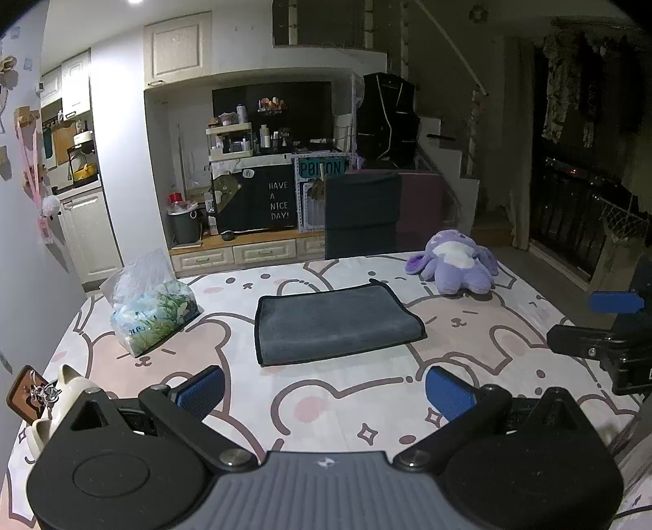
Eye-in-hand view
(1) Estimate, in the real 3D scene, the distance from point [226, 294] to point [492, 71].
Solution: roughly 3.15 m
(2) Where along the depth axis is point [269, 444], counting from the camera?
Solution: roughly 0.37 m
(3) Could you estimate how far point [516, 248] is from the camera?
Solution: roughly 2.67 m
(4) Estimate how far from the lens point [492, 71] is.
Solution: roughly 1.99 m
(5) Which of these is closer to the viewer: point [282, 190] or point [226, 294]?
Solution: point [226, 294]
